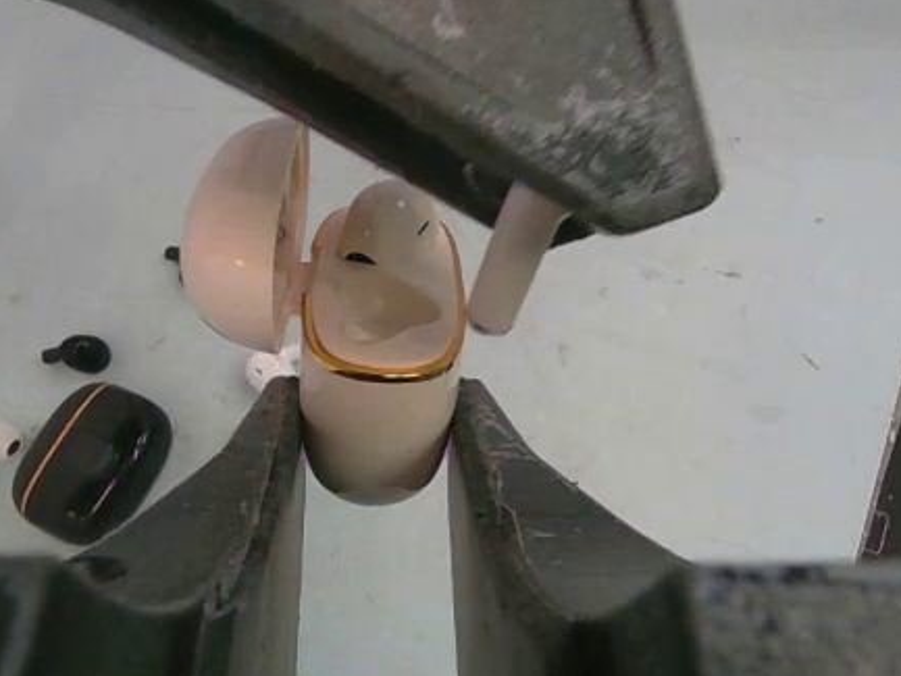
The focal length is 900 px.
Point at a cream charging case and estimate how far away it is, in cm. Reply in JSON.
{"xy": [379, 308], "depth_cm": 11.9}
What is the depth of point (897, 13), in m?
0.342
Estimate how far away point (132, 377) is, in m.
0.333
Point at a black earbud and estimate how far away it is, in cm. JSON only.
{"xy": [86, 354], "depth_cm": 33.5}
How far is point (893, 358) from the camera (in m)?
0.267
